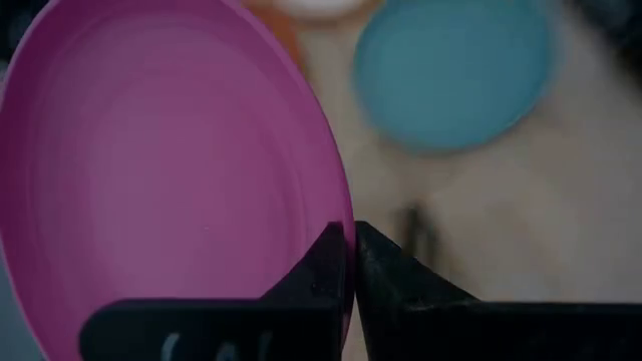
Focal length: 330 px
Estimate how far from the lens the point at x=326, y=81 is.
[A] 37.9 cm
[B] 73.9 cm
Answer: A
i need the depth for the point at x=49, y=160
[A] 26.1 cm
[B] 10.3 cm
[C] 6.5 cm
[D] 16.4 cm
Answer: D
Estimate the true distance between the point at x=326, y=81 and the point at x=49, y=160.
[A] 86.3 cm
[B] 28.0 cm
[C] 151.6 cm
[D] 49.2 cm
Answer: B
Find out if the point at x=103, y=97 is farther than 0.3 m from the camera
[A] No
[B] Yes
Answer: A
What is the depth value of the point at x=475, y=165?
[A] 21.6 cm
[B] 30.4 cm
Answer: B
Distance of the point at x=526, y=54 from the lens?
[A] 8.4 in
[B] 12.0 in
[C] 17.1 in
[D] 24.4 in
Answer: B
